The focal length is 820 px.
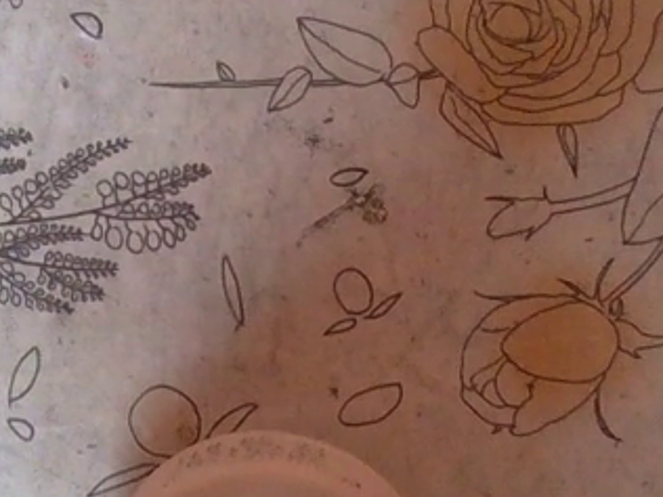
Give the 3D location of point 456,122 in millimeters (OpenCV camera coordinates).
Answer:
(14, -14, 98)

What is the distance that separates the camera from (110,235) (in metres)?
0.10

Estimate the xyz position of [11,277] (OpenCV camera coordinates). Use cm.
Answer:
(-4.0, 0.4, 9.8)

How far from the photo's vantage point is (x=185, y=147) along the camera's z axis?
0.10m

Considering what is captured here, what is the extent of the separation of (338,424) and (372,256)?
21 millimetres

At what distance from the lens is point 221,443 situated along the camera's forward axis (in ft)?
0.30

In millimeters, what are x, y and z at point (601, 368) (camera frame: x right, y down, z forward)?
(32, 14, 99)

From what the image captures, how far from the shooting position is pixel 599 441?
3.93 inches

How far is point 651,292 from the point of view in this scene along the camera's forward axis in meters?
0.10

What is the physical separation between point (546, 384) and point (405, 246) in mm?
24

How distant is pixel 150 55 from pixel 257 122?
15 millimetres

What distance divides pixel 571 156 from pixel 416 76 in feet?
0.07

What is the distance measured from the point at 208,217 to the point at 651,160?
52 mm

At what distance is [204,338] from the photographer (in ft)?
0.32

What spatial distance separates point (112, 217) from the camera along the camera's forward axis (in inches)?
3.86

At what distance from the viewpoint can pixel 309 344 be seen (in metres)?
0.10

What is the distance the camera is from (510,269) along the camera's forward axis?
0.10 m
